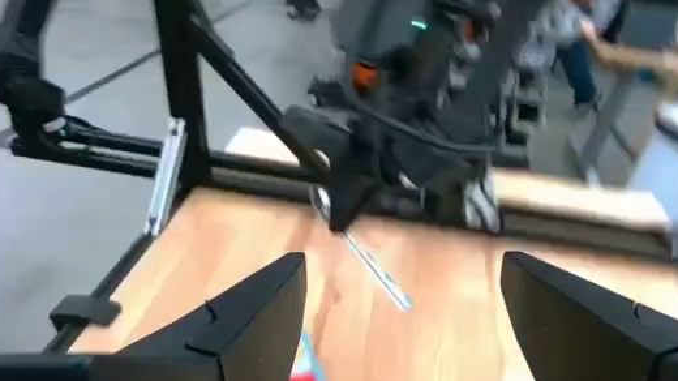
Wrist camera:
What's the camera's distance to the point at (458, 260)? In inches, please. 21.5
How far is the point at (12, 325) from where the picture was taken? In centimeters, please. 133.2
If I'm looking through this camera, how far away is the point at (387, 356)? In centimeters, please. 42.4
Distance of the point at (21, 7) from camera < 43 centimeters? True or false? False
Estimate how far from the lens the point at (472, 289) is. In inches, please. 19.9
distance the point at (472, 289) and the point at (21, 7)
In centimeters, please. 68.2
